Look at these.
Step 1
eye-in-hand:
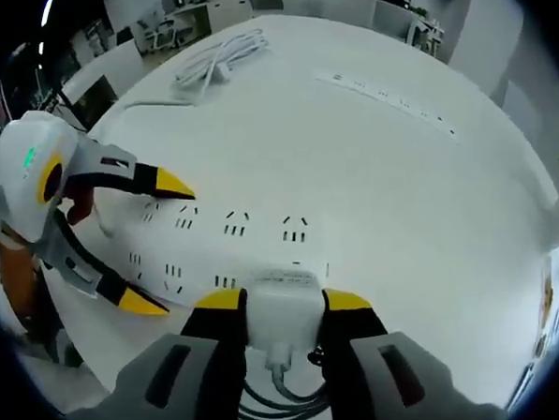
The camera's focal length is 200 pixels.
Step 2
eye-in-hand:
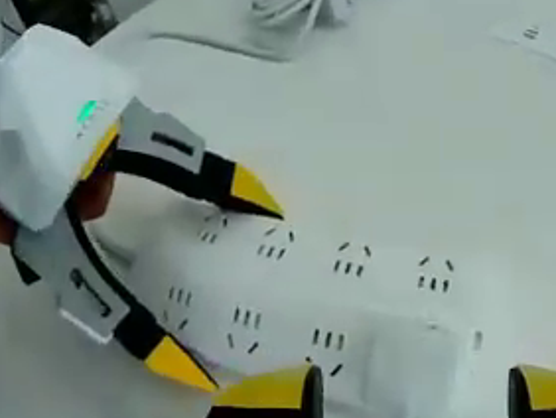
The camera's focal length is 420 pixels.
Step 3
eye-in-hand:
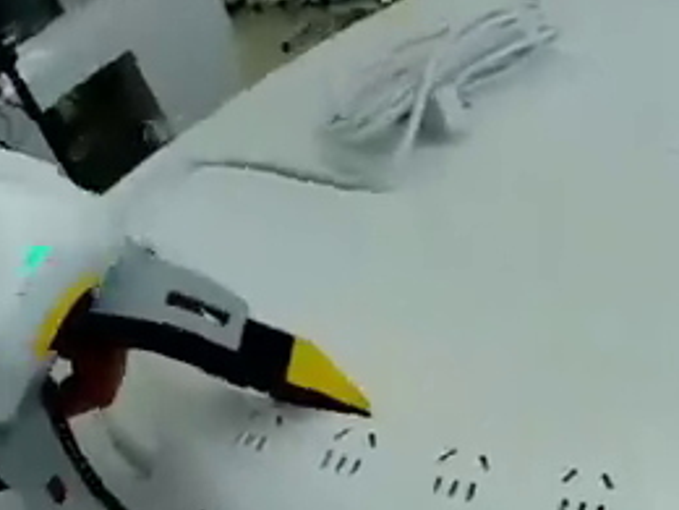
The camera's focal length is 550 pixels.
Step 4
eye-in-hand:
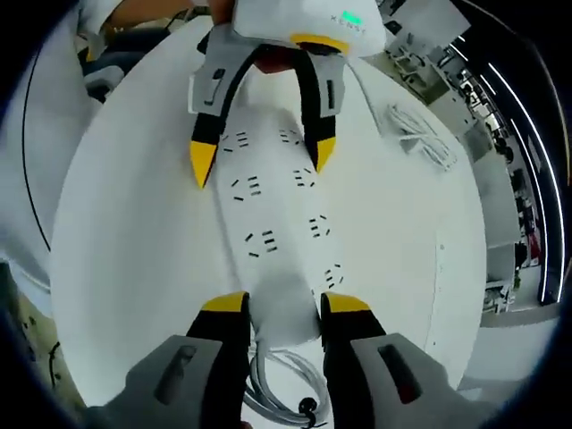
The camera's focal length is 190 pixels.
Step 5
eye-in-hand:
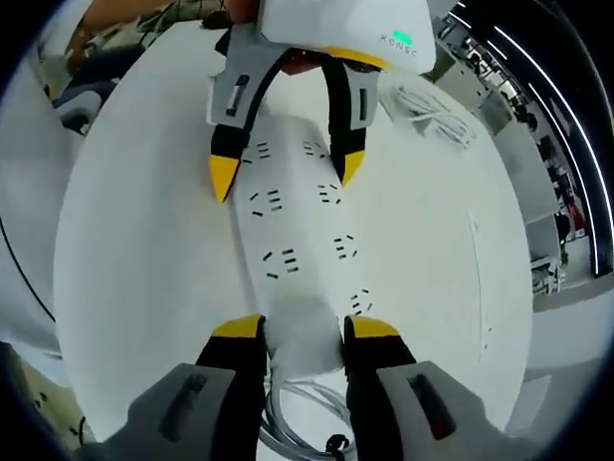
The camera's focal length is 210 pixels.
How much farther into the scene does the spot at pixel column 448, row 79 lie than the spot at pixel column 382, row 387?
1626 mm.
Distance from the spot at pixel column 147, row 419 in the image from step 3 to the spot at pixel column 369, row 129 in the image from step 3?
236 mm.
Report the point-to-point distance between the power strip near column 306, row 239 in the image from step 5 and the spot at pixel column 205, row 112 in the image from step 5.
176 mm.
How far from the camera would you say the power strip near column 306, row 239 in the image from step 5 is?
138 mm.
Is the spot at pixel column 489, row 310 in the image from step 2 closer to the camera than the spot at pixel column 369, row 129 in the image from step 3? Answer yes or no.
Yes.
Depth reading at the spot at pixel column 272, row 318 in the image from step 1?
79 mm.
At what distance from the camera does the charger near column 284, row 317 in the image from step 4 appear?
91 mm.
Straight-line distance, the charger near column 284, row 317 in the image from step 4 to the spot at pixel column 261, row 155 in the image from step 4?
122 mm.
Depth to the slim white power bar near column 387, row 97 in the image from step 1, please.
252 mm.
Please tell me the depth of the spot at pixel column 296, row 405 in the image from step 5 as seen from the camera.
131 mm.
